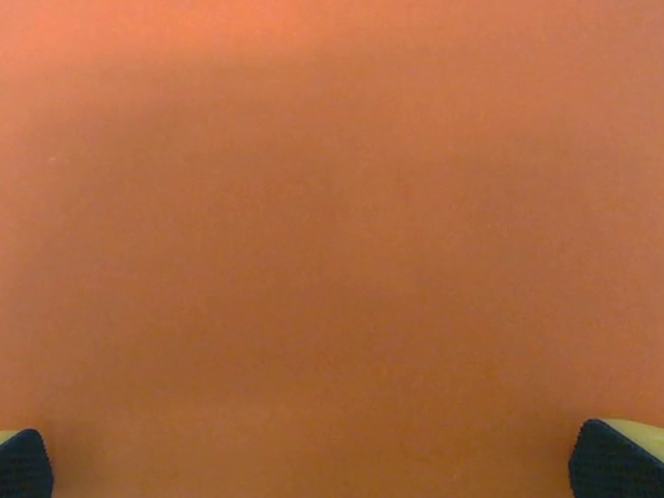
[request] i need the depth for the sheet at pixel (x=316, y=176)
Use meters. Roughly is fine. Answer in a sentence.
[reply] The sheet at pixel (x=316, y=176) has a depth from the camera of 0.10 meters.
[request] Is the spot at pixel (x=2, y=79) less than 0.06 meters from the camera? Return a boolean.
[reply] false
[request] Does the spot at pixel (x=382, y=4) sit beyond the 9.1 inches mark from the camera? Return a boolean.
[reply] false
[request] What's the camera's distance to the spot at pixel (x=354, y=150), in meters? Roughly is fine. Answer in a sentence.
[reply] The camera sees the spot at pixel (x=354, y=150) at a depth of 0.10 meters.
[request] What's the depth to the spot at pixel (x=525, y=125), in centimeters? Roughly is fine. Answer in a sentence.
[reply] Measured from the camera, the spot at pixel (x=525, y=125) is 10 centimeters away.
